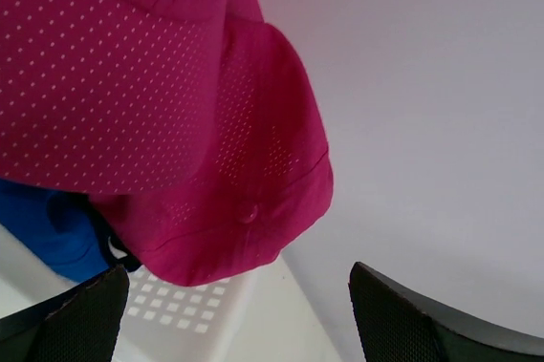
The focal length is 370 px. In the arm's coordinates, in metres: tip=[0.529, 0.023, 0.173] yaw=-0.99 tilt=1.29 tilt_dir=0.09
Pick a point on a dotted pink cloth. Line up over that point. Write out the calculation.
Dotted pink cloth: at (166, 106)
Going straight down, the gripper lands at: (21, 275)
Gap right in the image ≈ -0.020 m, after correcting for the viewing angle (in raw pixels, the point is right of the landing spot)
Gap up in the image ≈ 0.067 m
Image right, in the arm's axes = (cos(yaw), sin(yaw)) = (cos(-0.99), sin(-0.99)) = (0.549, -0.836)
Image up, in the arm's axes = (-sin(yaw), cos(yaw)) = (0.836, 0.549)
Move = gap right × image right + gap up × image up = -0.020 × (0.549, -0.836) + 0.067 × (0.836, 0.549) = (0.045, 0.054) m
Goal = tip + move = (0.529, 0.023) + (0.045, 0.054) = (0.574, 0.077) m
Length of the move = √(0.045² + 0.054²) = 0.070 m
Lined up before the move (within 0.02 m)? 0.070 ≥ 0.02, so no
